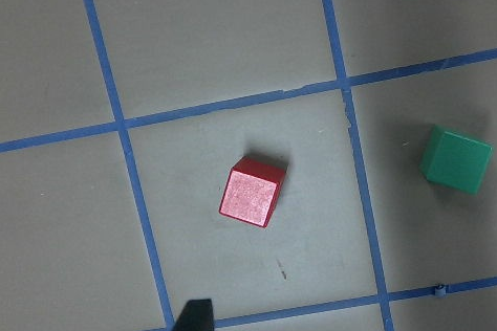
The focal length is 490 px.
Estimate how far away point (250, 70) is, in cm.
49.7
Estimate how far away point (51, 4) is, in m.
0.495
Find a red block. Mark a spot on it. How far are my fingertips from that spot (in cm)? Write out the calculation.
Where the fingertips would meet: at (358, 307), depth ~ 16.0 cm
Red block: at (253, 183), depth ~ 46.1 cm
Ahead = object depth - fingertip depth = 46.1 - 16.0 = 30.1 cm
Right of the fingertips ~ -7.6 cm
Down from the fingertips ~ -0.9 cm
Distance = sqrt(ahead**2 + right**2 + down**2) = sqrt(30.1**2 + (-7.6)**2 + (-0.9)**2) = 31.1 cm
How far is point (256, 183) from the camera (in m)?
0.461
